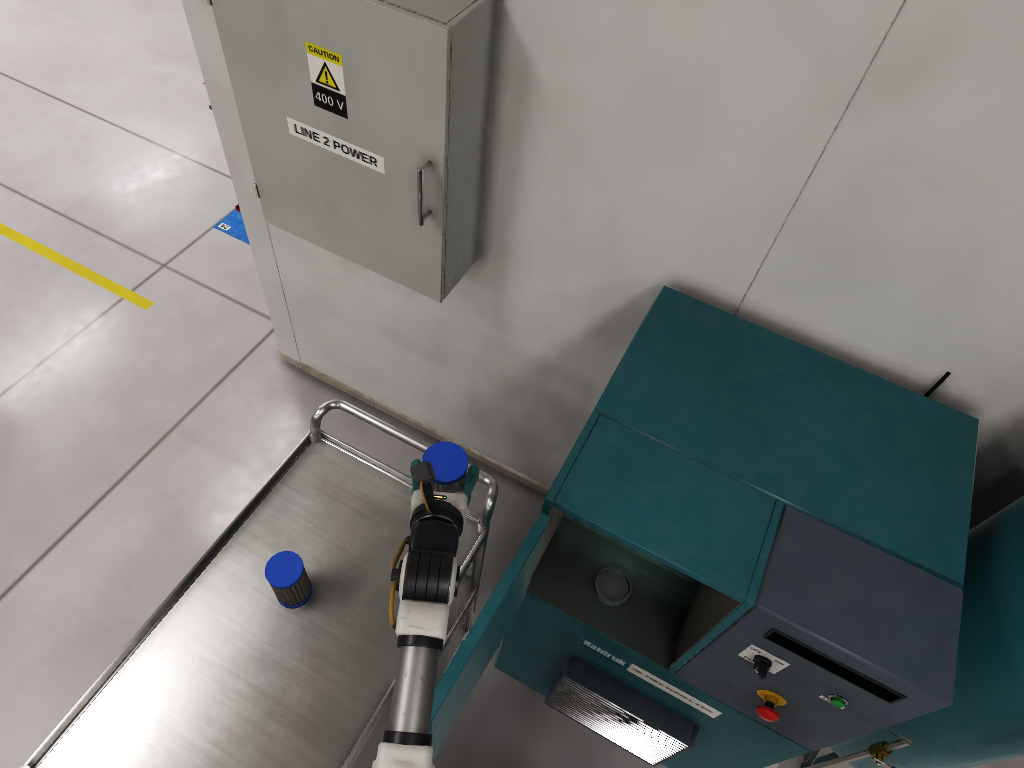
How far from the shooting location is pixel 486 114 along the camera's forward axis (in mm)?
1381

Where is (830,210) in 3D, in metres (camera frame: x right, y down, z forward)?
(0.562, -0.306, 1.195)

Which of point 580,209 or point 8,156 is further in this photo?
point 8,156

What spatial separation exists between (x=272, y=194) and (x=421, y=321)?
1.858ft

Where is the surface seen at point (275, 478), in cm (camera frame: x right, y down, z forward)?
(-49.1, 19.6, 140.8)

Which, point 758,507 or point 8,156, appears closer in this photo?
point 758,507

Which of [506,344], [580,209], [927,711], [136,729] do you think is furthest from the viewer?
[506,344]

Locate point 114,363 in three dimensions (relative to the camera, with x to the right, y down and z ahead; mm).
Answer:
(-1498, -77, 2553)

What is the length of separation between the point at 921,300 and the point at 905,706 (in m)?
0.690

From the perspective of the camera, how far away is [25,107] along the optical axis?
11.130 feet

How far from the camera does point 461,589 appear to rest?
1.673 metres

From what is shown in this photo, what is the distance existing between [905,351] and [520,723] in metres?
1.437

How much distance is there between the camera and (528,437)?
2.199 metres

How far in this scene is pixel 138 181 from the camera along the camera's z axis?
315.6 cm

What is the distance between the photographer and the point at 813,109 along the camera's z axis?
1.090 m

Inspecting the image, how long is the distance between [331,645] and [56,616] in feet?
4.268

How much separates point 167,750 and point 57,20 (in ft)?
14.310

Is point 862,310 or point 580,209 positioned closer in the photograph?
point 862,310

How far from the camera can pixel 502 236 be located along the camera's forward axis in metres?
1.616

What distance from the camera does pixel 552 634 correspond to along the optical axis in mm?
1555

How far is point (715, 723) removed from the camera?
4.816 ft

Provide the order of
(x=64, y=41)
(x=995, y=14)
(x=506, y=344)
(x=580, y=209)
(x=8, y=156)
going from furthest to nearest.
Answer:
(x=64, y=41), (x=8, y=156), (x=506, y=344), (x=580, y=209), (x=995, y=14)

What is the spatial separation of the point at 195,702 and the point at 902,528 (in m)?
1.237
